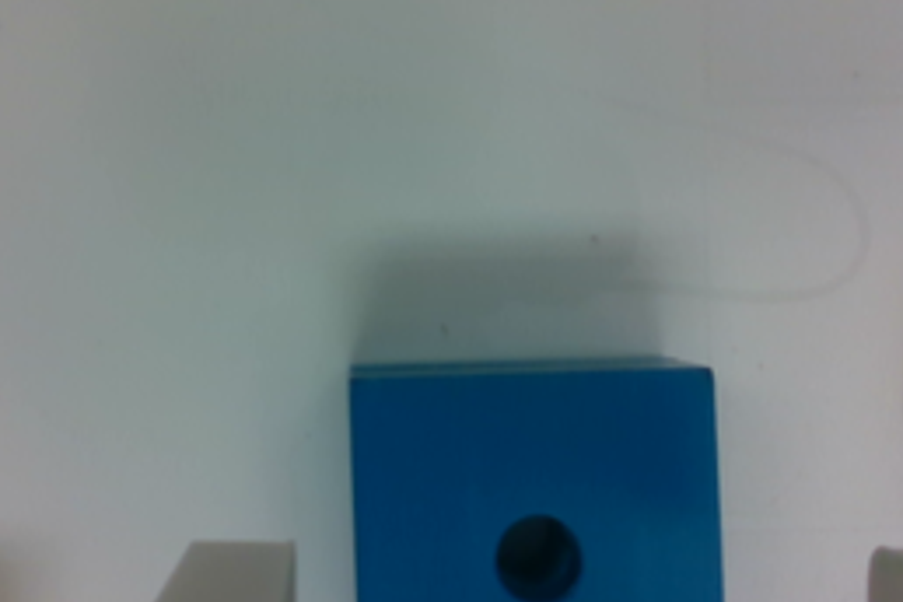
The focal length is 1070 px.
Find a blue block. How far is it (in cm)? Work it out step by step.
Pixel: (540, 498)
Edges: (359, 545), (719, 532)
Apparent size = √((719 - 359)² + (545 - 532)²) = 360 px
Real size ≈ 6.8 cm
Depth = focal length × real size / apparent size = 1070 × 6.8 / 360 = 20.2 cm
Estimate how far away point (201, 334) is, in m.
0.230
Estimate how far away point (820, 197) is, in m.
0.232
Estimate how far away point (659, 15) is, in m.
0.231
